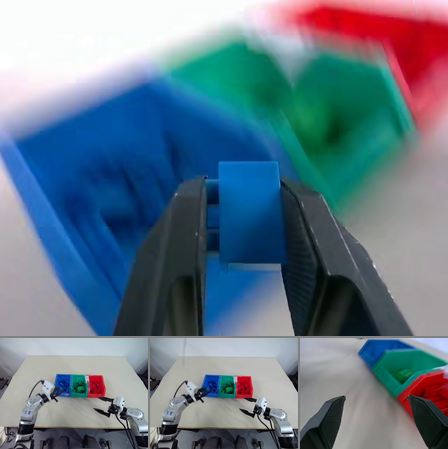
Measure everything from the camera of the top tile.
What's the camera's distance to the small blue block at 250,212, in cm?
8.4 centimeters.
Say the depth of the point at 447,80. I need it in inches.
10.8 inches.
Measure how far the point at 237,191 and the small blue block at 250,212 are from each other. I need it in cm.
0.7 centimeters.
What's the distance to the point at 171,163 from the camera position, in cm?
24.0 centimeters.
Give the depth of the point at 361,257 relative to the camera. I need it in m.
0.060 meters.
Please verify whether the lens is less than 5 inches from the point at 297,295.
Yes.
